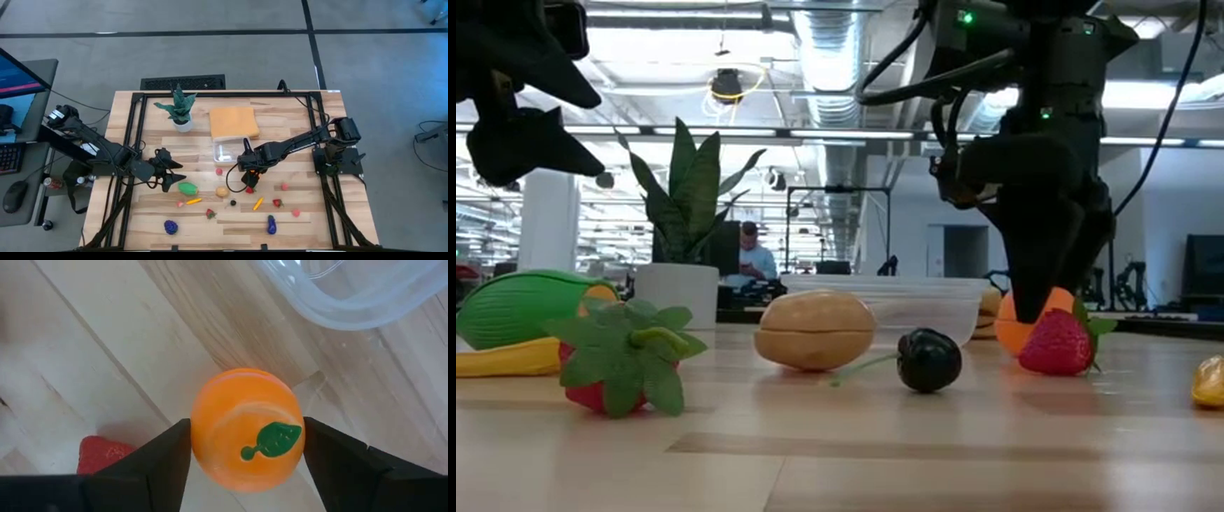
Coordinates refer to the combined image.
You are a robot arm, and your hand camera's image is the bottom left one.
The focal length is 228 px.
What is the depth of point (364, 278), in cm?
11.2
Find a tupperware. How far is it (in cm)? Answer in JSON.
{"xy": [349, 291], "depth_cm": 11.3}
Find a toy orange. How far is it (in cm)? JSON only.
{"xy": [246, 428], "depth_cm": 8.7}
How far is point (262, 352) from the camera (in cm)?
12.3
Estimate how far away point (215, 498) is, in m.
0.147
